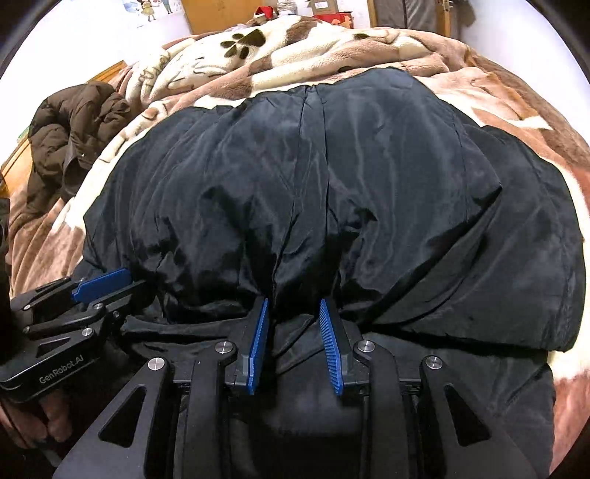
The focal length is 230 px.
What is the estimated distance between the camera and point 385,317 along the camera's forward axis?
0.327ft

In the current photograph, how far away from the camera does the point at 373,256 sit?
9.9 cm

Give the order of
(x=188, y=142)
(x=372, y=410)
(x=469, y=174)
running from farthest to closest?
(x=188, y=142) > (x=469, y=174) > (x=372, y=410)

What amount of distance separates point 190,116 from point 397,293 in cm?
24.3

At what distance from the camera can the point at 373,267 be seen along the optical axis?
0.098 m

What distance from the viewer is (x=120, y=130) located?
452 millimetres

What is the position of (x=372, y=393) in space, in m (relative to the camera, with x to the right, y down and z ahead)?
(0.023, 0.043, 0.054)

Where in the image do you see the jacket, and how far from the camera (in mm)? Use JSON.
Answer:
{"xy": [332, 184], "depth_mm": 107}

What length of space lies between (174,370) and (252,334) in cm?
3.4

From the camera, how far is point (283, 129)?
122 mm

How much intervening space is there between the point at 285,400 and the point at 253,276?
6.4 cm

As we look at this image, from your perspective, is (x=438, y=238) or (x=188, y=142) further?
(x=188, y=142)

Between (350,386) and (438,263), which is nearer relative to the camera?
(350,386)

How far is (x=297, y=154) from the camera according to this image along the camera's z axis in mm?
115

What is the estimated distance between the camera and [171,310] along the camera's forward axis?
0.404 feet

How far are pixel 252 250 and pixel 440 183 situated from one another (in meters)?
0.097

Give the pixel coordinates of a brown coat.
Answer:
(74, 124)

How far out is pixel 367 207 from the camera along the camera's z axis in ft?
0.332

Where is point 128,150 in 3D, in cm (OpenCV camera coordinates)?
(-18.4, -10.7, 18.6)
